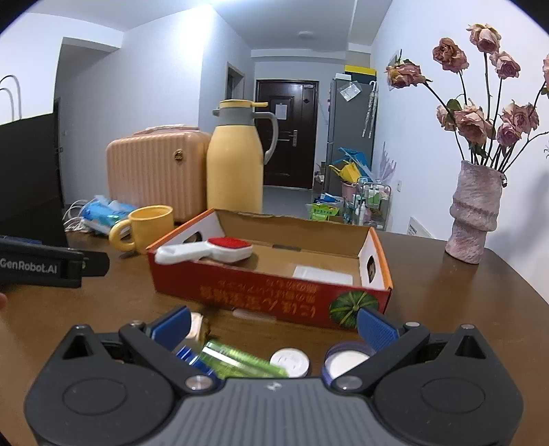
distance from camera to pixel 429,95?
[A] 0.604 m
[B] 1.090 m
[B]
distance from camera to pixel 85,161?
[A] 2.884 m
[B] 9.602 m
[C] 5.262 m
[A]
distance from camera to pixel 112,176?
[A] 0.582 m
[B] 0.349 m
[A]
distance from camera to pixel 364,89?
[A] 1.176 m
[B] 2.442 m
[B]
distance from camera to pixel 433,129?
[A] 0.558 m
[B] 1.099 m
[B]
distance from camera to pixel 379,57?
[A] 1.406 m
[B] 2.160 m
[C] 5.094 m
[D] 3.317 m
[B]
